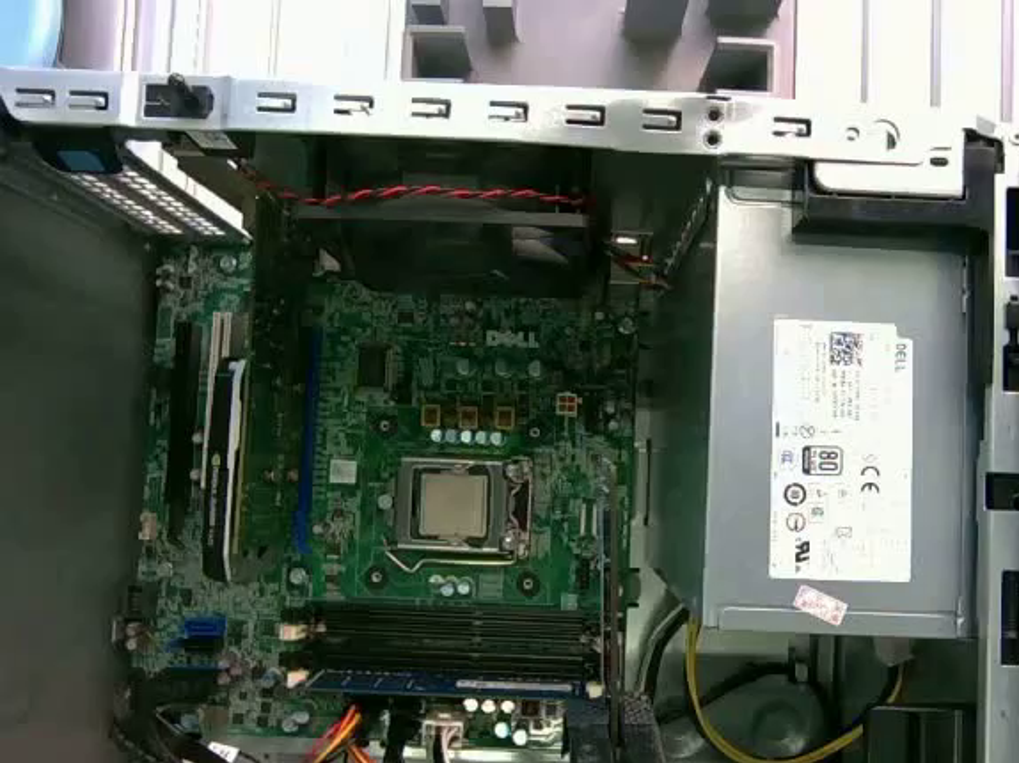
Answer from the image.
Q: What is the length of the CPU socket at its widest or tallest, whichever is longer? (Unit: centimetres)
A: 6.4 cm
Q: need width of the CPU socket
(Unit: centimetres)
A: 4.5 cm
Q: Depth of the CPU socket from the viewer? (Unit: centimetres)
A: 34.3 cm
